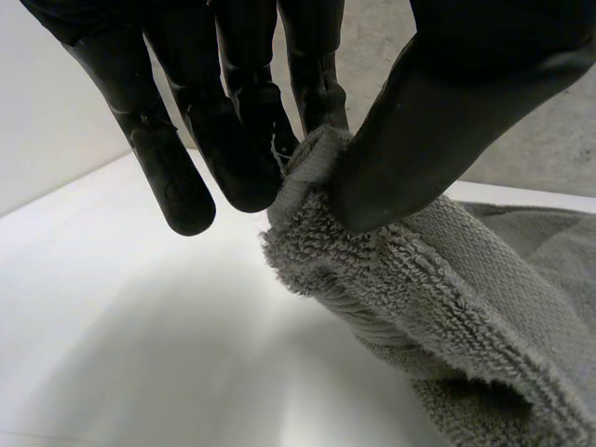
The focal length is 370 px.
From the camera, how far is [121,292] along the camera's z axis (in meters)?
0.265

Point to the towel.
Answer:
(447,307)

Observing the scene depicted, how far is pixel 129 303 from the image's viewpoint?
25.6cm

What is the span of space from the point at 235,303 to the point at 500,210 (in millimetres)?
329

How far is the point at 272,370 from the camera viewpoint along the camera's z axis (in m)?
0.215

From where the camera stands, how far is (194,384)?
0.199 m

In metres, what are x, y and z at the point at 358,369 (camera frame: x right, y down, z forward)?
(0.036, 0.086, 0.220)

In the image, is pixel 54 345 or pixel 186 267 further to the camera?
pixel 186 267

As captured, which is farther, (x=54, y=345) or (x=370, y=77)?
(x=370, y=77)

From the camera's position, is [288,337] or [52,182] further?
[52,182]

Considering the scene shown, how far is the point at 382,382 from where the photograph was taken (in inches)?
8.38

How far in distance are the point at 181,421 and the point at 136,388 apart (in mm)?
33

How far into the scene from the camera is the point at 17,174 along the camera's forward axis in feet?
1.226

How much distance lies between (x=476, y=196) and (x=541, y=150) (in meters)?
0.160

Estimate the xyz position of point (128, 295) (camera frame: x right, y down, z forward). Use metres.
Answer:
(-0.123, 0.050, 0.263)

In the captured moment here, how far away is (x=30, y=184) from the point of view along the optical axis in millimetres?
392

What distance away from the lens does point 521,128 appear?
23.94 inches

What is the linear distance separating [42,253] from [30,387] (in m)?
0.152
